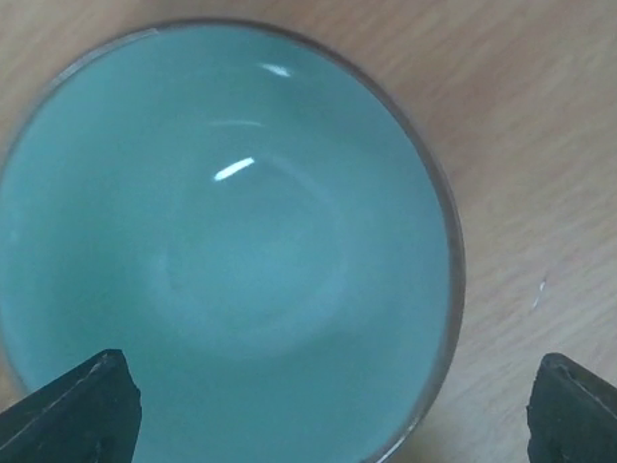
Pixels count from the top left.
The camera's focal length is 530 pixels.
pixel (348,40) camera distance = 6.9 inches
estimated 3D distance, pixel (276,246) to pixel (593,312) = 4.2 inches
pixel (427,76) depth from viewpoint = 6.7 inches
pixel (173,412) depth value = 5.9 inches
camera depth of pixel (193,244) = 6.9 inches
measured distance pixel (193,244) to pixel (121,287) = 1.1 inches
